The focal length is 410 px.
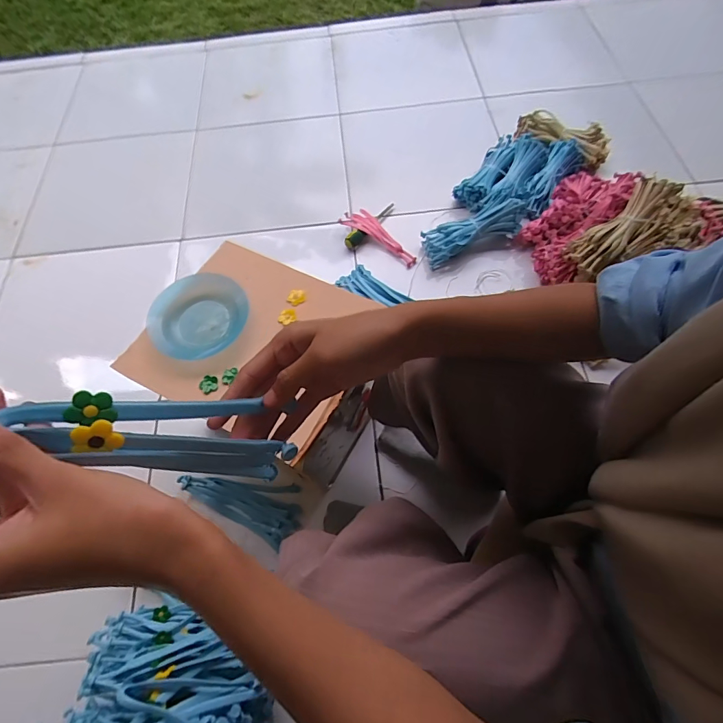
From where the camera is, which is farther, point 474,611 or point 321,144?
point 321,144

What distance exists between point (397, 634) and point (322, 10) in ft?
7.283

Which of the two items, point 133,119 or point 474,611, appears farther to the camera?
point 133,119

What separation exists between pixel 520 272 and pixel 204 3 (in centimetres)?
181.0

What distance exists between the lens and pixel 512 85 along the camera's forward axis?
4.263 feet

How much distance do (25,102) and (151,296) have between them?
0.945 meters

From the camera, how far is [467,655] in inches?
11.03

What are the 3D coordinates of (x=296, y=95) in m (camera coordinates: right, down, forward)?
(-0.212, -0.874, 1.345)

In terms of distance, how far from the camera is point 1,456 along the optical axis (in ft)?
0.579

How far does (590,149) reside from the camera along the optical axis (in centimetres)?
89.2

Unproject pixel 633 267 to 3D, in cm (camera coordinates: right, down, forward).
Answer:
(21.1, -7.3, 32.0)

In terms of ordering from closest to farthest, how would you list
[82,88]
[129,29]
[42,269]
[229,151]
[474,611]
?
[474,611], [42,269], [229,151], [82,88], [129,29]

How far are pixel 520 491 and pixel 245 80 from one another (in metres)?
1.432

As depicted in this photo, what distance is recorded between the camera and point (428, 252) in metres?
0.833

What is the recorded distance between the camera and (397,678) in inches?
8.67

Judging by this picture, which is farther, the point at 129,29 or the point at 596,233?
the point at 129,29

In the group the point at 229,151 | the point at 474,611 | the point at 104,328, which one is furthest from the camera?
the point at 229,151

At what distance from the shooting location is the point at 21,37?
164.5cm

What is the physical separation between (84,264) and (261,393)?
2.935 ft

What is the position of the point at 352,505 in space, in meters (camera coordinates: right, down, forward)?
(-0.015, 0.235, 0.670)

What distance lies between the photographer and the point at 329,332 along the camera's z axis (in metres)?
0.274

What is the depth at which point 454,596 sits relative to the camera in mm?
302

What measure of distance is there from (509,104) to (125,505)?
4.081ft
